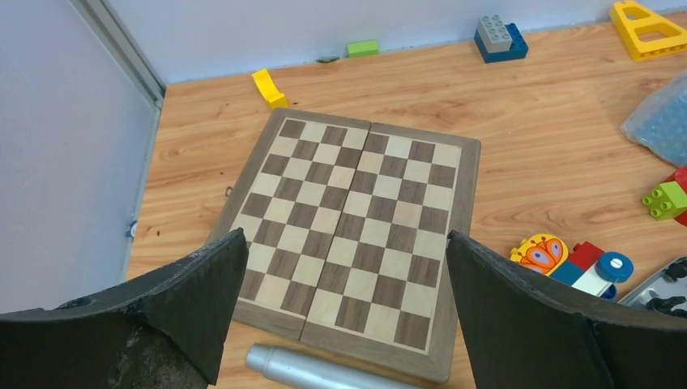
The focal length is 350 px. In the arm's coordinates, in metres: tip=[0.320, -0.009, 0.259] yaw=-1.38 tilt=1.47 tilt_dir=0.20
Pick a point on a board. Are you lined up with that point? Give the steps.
Board: at (352, 198)
Going straight down, the gripper lands at: (371, 342)
Error right in the image ≈ -0.018 m
Error up in the image ≈ 0.161 m
Image right, in the arm's axes = (cos(yaw), sin(yaw)) = (cos(-1.38), sin(-1.38)) = (0.190, -0.982)
Image up, in the arm's axes = (-sin(yaw), cos(yaw)) = (0.982, 0.190)
Move = error right * image right + error up * image up = -0.018 * (0.190, -0.982) + 0.161 * (0.982, 0.190) = (0.155, 0.048) m
Goal = tip + move = (0.320, -0.009) + (0.155, 0.048) = (0.475, 0.039) m
Distance to move = sqrt(0.155^2 + 0.048^2) = 0.162 m
Lined up (within 0.02 m)? 0.162 >= 0.02, so no
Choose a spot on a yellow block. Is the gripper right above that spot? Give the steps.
Yellow block: at (273, 96)
Going straight down, the gripper lands at: (371, 342)
Error right in the image ≈ -0.140 m
Error up in the image ≈ 0.361 m
Image right, in the arm's axes = (cos(yaw), sin(yaw)) = (cos(-1.38), sin(-1.38)) = (0.190, -0.982)
Image up, in the arm's axes = (-sin(yaw), cos(yaw)) = (0.982, 0.190)
Move = error right * image right + error up * image up = -0.140 * (0.190, -0.982) + 0.361 * (0.982, 0.190) = (0.328, 0.206) m
Goal = tip + move = (0.320, -0.009) + (0.328, 0.206) = (0.648, 0.197) m
Distance to move = sqrt(0.328^2 + 0.206^2) = 0.387 m
Lined up (within 0.02 m)? 0.387 >= 0.02, so no
